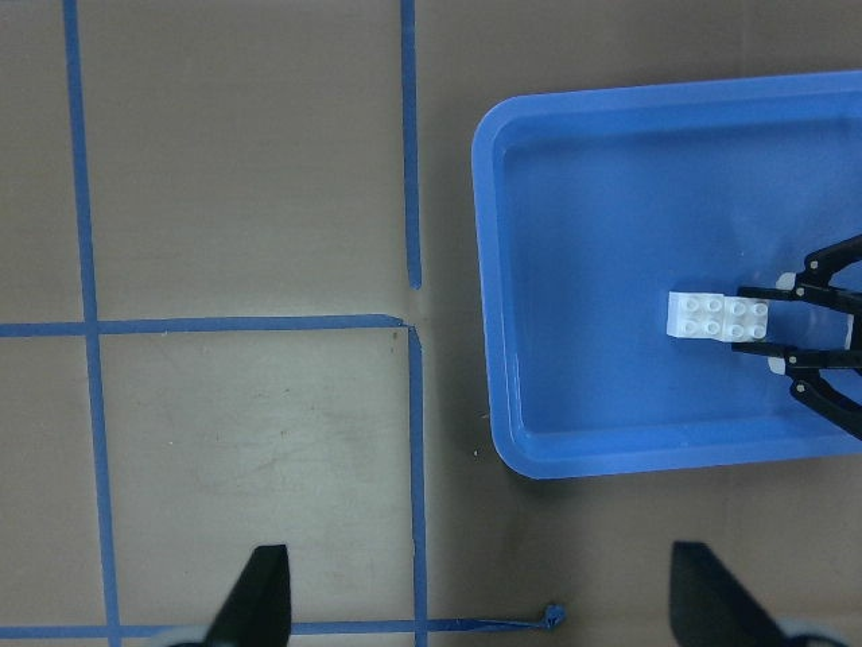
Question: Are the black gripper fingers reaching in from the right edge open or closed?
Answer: They are partly open, with a gap between them.

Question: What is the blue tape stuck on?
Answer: the tan surface

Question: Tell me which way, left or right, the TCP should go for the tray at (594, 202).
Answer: right

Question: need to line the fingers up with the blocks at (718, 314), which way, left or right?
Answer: right

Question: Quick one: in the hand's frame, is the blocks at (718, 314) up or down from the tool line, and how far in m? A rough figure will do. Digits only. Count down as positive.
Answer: -0.04

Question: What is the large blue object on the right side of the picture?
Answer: a plastic tray

